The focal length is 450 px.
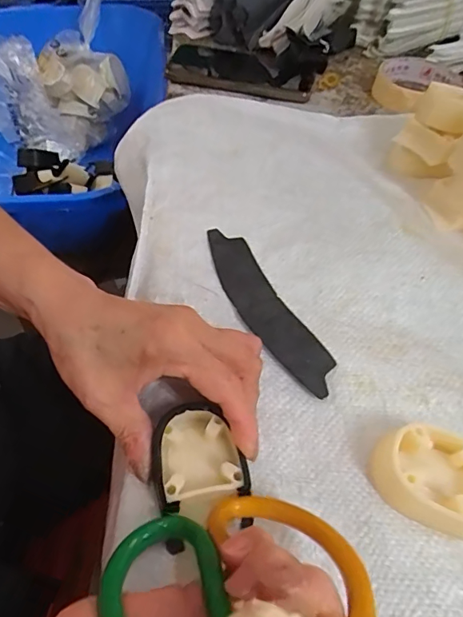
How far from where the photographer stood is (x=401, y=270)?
0.33 m

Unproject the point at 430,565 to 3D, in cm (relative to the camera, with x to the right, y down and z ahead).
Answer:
(9.6, 12.6, 22.0)

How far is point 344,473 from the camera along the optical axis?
0.804 feet

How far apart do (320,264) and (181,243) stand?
106 millimetres

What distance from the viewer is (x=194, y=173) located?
0.40 metres

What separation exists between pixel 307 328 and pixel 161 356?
0.404 feet

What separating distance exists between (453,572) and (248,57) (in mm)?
558

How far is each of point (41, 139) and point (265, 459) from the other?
74.1 centimetres

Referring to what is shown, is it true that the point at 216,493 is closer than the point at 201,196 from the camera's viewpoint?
Yes

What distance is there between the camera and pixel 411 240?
35.0 cm

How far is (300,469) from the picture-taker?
244mm

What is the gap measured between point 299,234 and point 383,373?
0.432ft

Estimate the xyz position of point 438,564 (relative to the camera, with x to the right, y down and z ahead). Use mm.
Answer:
(100, 126, 220)

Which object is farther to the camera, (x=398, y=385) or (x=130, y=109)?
(x=130, y=109)

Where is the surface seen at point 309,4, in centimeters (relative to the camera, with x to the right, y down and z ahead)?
(8.6, -34.5, 53.8)

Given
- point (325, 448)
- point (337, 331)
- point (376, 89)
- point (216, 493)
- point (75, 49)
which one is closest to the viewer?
point (216, 493)

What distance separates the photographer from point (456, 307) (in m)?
0.32

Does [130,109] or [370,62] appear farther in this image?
[130,109]

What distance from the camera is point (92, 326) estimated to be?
0.22m

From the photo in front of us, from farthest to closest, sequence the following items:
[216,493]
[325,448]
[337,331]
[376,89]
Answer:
[376,89] → [337,331] → [325,448] → [216,493]

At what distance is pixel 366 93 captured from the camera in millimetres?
529

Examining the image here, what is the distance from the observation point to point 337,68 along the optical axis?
569 millimetres

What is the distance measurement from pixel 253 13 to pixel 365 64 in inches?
5.88
